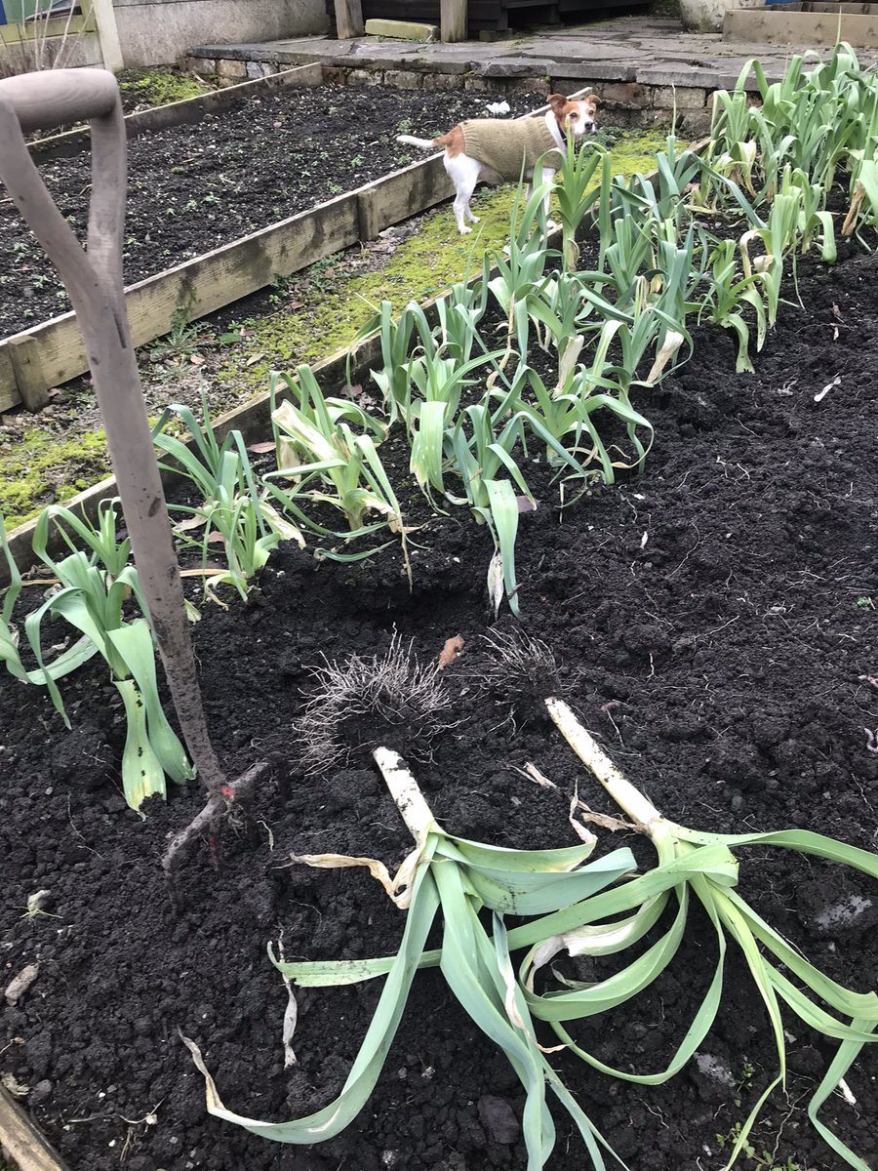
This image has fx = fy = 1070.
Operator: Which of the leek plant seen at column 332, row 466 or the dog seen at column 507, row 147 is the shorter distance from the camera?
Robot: It looks like the leek plant is nearer.
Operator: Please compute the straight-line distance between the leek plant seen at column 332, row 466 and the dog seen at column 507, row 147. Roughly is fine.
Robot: Close to 157 centimeters.
